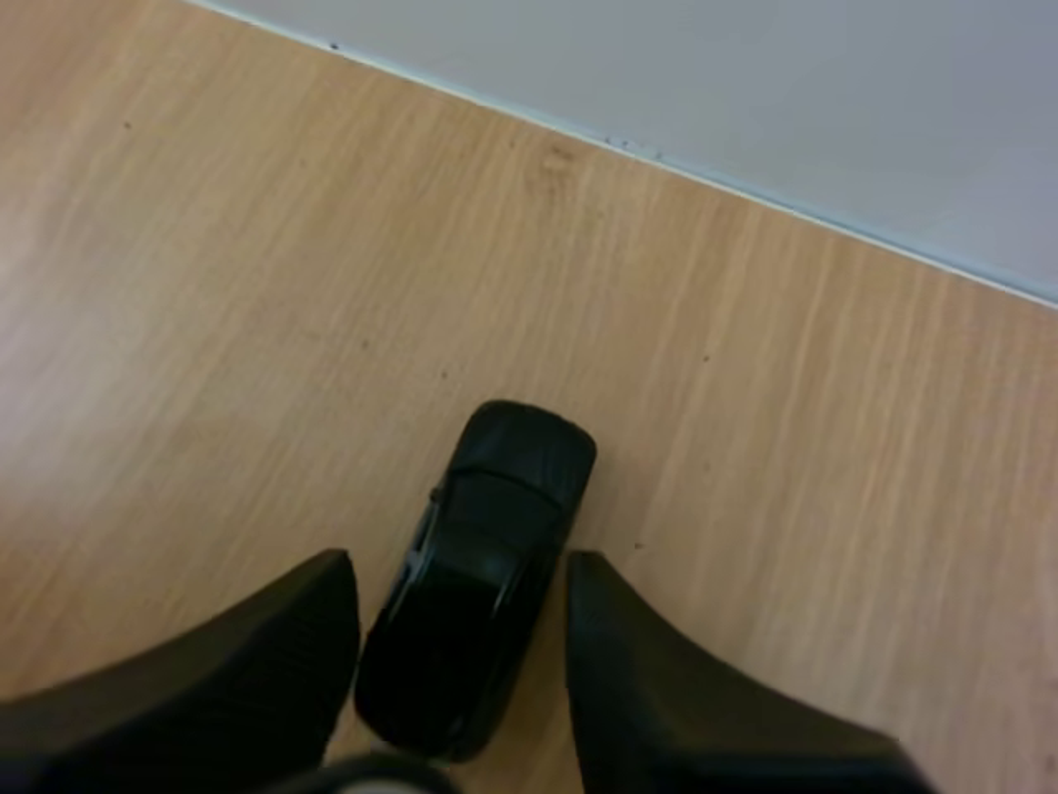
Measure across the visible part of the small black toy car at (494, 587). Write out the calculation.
Physical size ≈ 2.6 cm
Edges: (408, 554), (541, 605)
Apparent size = √((541 − 408)² + (605 − 554)²) = 142 px
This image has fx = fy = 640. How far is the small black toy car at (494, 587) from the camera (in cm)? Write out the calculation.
Distance = focal length × physical size ÷ apparent size = 640 × 2.6 ÷ 142 = 11.7 cm
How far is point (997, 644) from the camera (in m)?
0.13
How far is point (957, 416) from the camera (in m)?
0.14
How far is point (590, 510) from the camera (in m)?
0.14
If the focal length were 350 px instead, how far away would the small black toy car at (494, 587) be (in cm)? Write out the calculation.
Distance = focal length × physical size ÷ apparent size = 350 × 2.6 ÷ 142 = 6.4 cm
